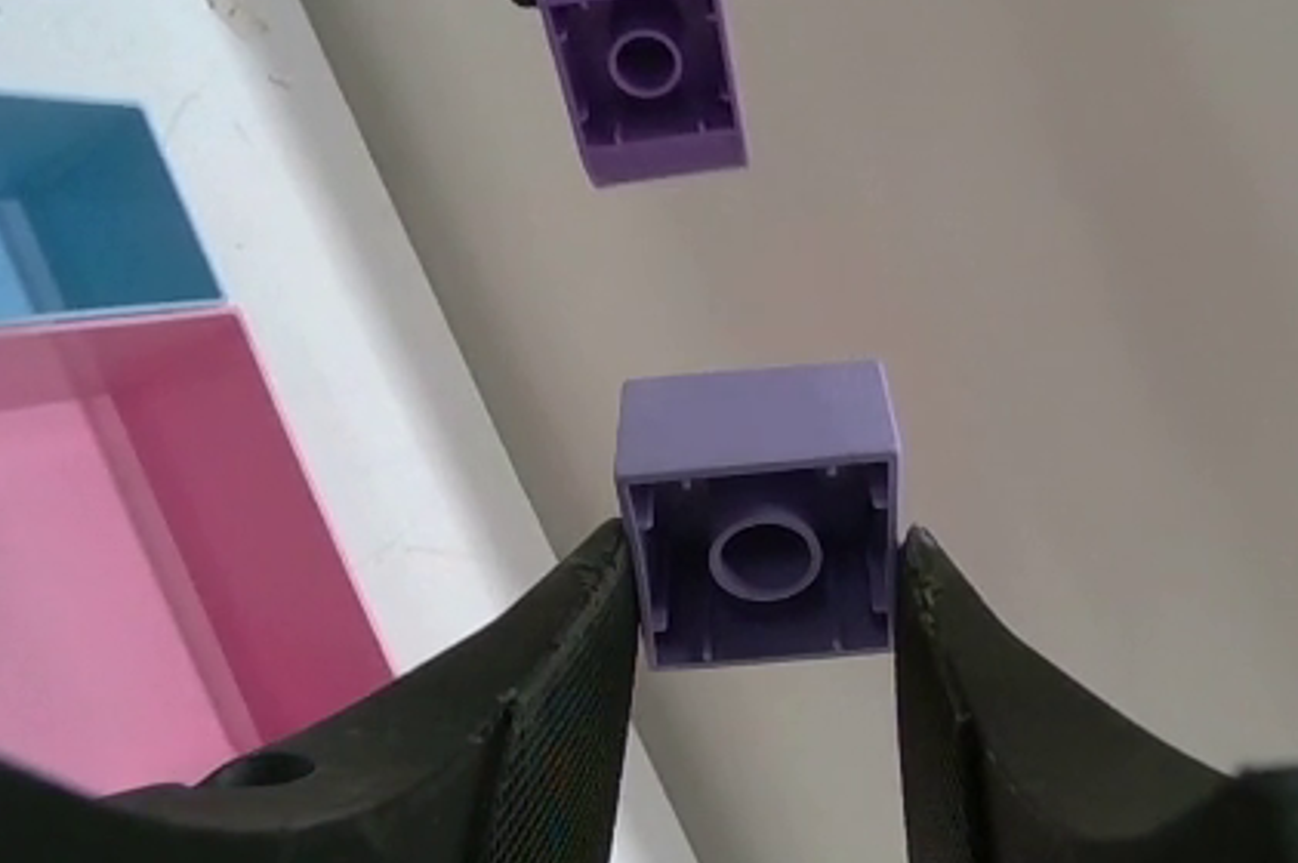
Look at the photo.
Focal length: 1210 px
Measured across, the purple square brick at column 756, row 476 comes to 3 centimetres.
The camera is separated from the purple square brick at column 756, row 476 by 14 centimetres.
